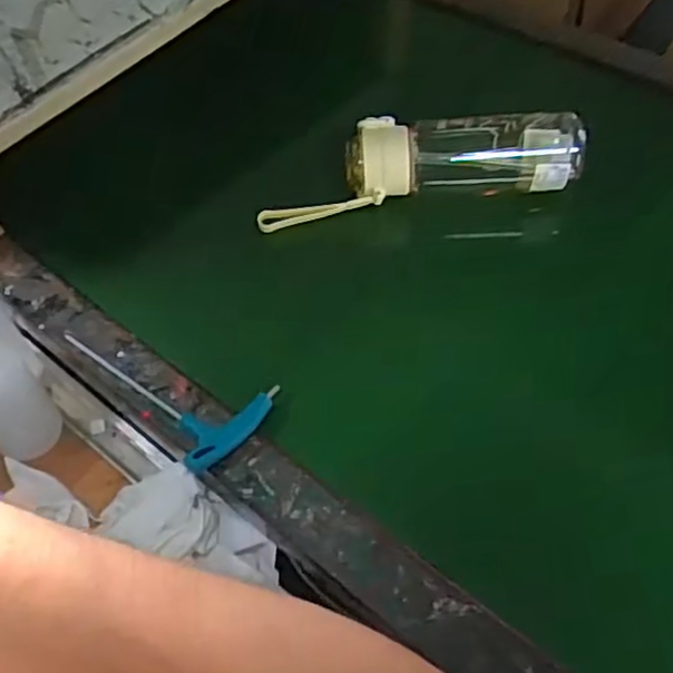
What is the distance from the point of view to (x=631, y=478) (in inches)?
18.13

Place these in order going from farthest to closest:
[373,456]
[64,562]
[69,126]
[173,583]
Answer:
[69,126], [373,456], [173,583], [64,562]

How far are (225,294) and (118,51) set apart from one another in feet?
1.017

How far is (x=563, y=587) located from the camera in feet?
1.724

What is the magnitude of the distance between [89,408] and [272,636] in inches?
20.26

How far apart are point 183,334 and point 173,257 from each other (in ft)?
0.334

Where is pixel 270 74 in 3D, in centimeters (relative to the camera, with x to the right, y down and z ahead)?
(-9.0, -35.5, 95.4)

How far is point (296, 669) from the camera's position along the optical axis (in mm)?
223

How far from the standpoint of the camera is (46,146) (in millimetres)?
926

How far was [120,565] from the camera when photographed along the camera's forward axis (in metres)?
0.210

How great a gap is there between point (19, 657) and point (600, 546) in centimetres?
40.2

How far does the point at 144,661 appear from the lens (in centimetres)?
20.4

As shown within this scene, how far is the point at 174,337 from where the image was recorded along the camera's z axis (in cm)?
92.5

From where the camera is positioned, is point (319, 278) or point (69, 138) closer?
point (319, 278)

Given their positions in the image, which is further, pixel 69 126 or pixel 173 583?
pixel 69 126

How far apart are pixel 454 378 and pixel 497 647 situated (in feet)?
0.915

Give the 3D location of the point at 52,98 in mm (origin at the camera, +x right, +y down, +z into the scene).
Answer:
(-263, -221, 655)

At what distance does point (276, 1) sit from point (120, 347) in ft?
1.849

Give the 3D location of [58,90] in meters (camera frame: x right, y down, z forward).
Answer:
(-0.259, -0.229, 0.658)

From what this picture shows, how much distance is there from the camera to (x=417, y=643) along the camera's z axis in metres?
0.461

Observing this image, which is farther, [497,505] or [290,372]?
[290,372]

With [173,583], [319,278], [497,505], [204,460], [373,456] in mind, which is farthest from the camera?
[319,278]

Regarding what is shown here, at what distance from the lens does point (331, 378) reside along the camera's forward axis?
80.5 cm
